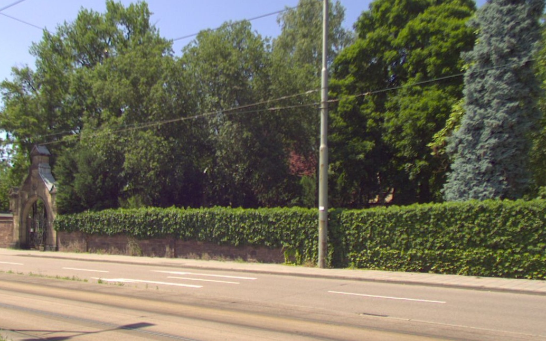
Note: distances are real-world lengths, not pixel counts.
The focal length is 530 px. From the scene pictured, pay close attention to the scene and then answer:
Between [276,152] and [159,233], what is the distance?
344 inches

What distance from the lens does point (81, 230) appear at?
2929cm

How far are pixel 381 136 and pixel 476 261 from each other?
21035 mm

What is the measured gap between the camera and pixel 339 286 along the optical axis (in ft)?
49.2

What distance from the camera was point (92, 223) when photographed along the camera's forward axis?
28.6 meters

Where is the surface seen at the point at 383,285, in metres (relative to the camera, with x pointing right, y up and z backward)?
(3.08, -3.20, -15.62)

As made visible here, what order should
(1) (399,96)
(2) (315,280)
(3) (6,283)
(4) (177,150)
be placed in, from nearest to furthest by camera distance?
1. (3) (6,283)
2. (2) (315,280)
3. (4) (177,150)
4. (1) (399,96)

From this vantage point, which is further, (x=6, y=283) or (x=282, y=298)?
(x=6, y=283)

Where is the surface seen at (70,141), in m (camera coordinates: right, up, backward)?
(-13.09, 1.90, -32.75)

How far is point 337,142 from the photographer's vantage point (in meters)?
38.5

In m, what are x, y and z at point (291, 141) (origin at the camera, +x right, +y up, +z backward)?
(1.15, 1.91, -36.51)

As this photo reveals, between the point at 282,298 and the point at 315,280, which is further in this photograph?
the point at 315,280

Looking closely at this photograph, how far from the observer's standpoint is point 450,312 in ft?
36.2

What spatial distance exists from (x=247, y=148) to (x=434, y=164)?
12030 mm

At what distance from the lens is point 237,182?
1277 inches

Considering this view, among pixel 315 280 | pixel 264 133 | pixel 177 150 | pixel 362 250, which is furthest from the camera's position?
pixel 264 133

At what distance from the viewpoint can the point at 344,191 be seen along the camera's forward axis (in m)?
50.6

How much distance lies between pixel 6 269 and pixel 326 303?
45.5 ft

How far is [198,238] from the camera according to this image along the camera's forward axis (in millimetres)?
24841

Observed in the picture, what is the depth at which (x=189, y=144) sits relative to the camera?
105 feet

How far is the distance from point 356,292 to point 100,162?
66.3ft

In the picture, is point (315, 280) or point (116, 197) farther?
point (116, 197)

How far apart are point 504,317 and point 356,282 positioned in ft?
20.3
